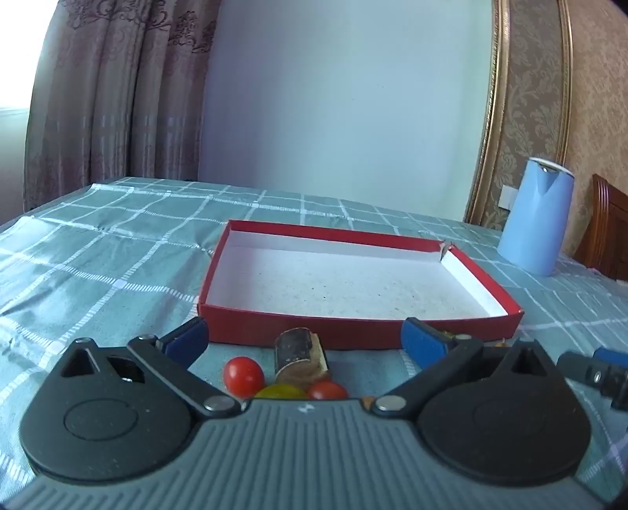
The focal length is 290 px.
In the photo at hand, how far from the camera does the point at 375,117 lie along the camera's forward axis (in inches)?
42.02

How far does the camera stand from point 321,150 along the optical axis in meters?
1.163

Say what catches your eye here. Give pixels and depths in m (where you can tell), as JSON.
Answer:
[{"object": "wooden chair", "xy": [610, 231]}, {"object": "shallow red box", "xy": [353, 334], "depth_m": 0.209}]

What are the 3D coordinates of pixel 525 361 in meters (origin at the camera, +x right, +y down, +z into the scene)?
(0.075, 0.039, 0.073)

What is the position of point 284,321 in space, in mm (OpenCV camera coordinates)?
(-15, 50, 198)

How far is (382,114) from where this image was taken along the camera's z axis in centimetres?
105.5

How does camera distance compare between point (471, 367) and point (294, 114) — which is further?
point (294, 114)

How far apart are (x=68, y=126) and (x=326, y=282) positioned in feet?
2.978

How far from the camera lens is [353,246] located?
38.4 centimetres

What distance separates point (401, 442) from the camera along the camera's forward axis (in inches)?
1.85

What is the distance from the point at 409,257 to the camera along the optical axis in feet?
1.309

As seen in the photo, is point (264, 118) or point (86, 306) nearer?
point (86, 306)

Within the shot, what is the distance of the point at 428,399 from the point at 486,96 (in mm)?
1270

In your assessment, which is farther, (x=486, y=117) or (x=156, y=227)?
(x=486, y=117)

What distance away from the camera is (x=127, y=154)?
0.861 m

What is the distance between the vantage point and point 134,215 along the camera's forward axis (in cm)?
40.6

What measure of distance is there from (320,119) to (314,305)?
103.6 cm

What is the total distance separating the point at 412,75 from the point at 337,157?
1.570 feet
